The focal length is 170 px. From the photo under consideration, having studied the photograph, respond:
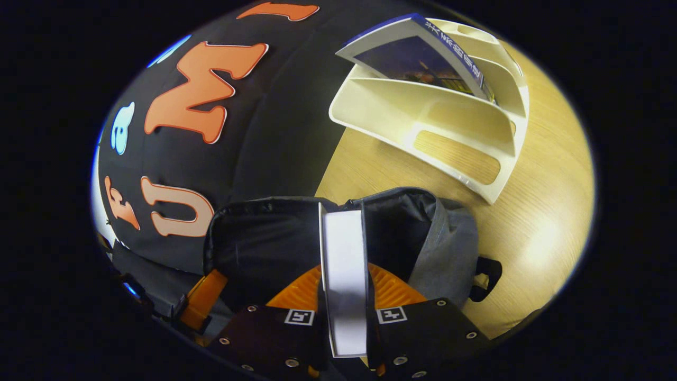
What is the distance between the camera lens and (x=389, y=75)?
7.51 inches

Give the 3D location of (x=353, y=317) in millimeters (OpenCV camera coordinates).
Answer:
(10, 105, 96)

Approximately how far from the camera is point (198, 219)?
47.0cm

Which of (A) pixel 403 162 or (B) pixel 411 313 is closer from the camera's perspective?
(B) pixel 411 313

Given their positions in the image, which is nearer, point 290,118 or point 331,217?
point 331,217

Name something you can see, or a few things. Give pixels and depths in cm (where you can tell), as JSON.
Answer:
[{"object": "shelf", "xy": [455, 132], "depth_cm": 22.3}, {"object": "open bag", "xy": [285, 238]}, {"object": "bench", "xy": [529, 211]}]

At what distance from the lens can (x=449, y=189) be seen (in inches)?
9.65

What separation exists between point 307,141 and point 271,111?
0.171 m

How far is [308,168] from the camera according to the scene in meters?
0.605

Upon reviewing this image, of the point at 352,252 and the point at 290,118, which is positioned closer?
the point at 352,252

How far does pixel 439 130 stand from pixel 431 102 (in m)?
0.109

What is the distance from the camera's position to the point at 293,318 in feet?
0.199

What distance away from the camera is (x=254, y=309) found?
0.062m

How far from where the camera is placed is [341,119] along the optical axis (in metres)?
0.237

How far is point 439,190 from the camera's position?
261 millimetres

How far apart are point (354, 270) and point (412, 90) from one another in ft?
0.767

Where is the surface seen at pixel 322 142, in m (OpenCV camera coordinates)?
(-0.063, -0.210, 0.562)

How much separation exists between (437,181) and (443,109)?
147 millimetres
